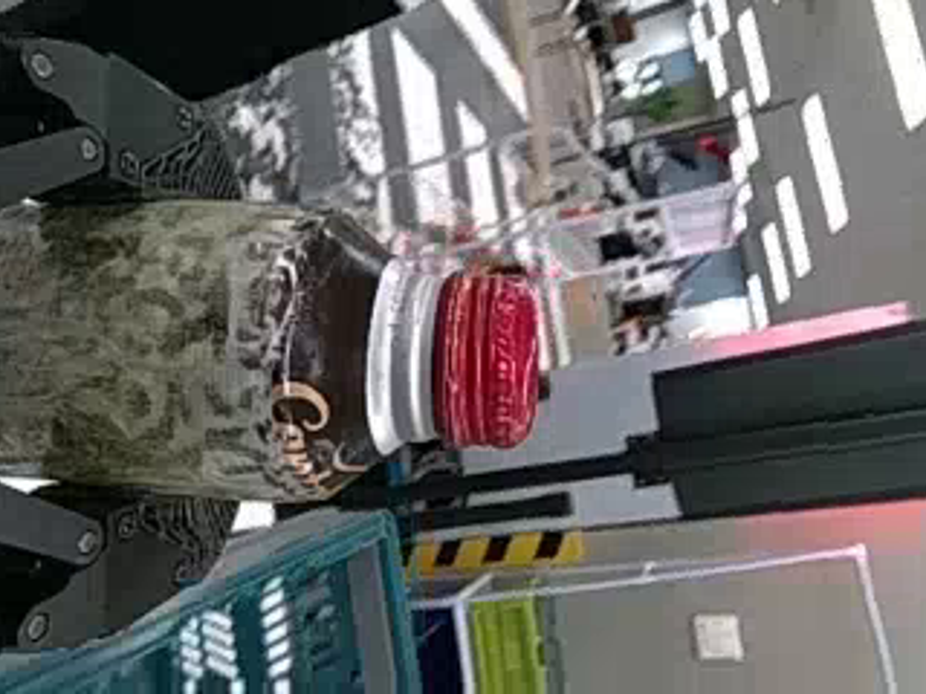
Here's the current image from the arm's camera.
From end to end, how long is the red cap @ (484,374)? ~36 mm
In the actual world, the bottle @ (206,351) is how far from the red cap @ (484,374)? ~55 mm
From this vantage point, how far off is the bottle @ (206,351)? ~121 mm
